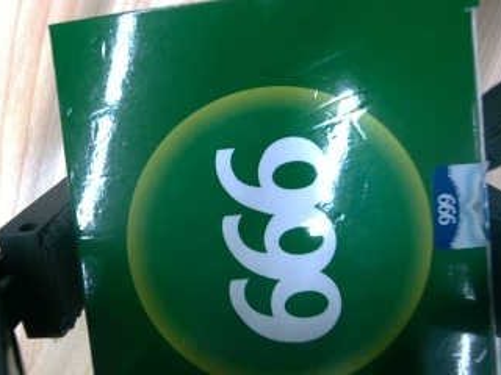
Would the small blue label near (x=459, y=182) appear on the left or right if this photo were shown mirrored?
left
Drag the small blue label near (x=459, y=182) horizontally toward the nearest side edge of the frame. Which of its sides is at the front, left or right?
right
